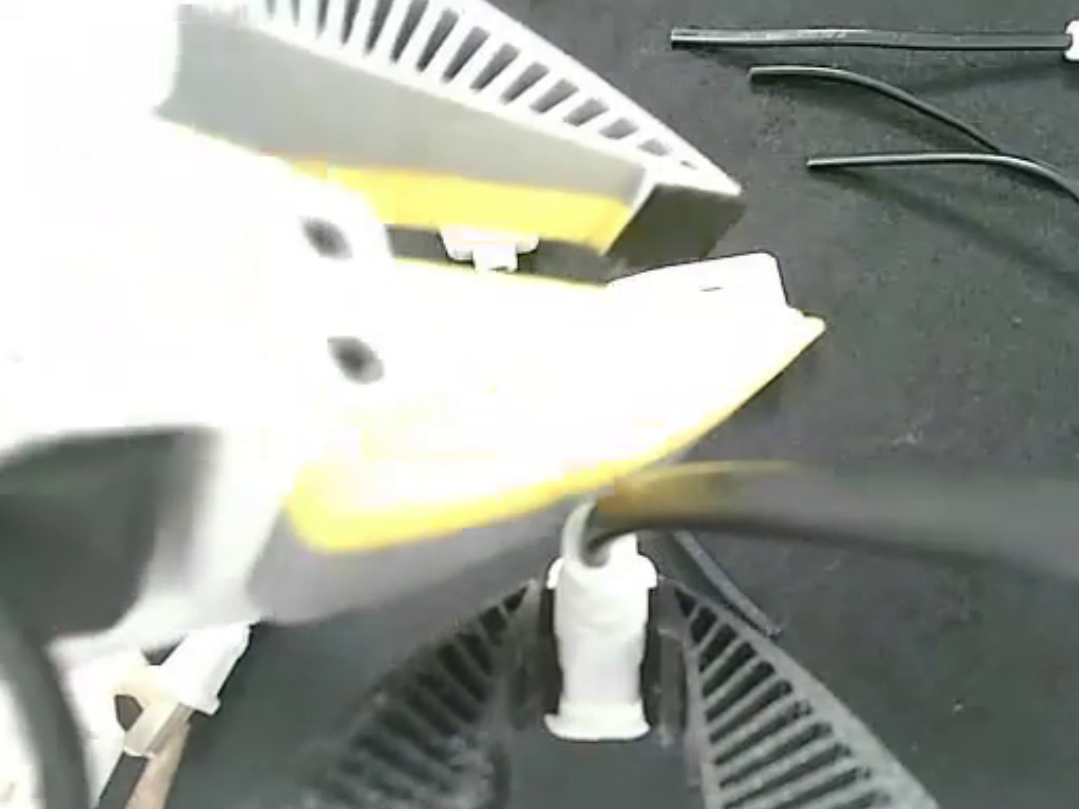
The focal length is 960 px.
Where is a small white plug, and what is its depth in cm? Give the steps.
Position in the image: (602, 598)
Edges: (554, 622), (647, 624)
Apparent size = √((647 − 554)² + (624 − 622)²) = 93 px
Actual size ≈ 1.2 cm
Depth = focal length × actual size / apparent size = 960 × 1.2 / 93 = 12.4 cm
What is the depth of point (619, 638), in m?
0.123
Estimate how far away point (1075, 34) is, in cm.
30.2
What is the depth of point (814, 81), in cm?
30.5
